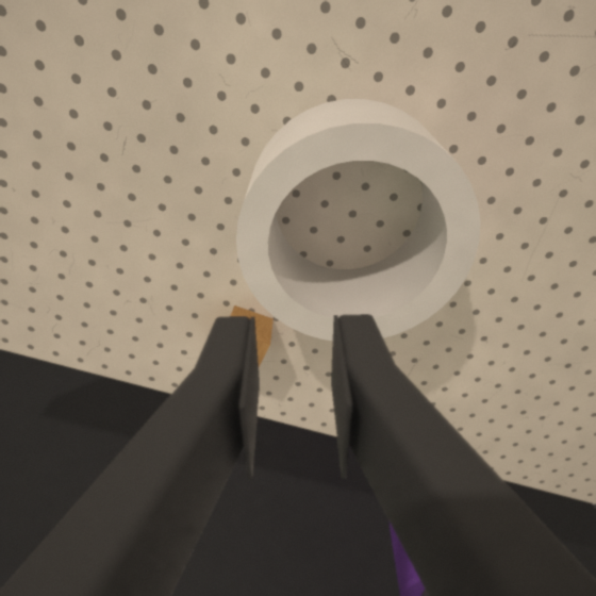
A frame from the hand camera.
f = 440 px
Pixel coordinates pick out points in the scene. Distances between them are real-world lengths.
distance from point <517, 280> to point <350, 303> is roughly 0.104 meters
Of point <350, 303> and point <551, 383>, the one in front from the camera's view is point <350, 303>.
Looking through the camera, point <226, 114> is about 0.205 meters away.
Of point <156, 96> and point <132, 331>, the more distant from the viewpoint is point <132, 331>.
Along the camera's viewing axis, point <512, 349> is 0.280 meters out.
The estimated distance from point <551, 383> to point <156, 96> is 0.294 meters.
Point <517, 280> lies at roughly 0.252 meters from the camera.
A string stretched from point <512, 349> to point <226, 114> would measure 0.220 meters.
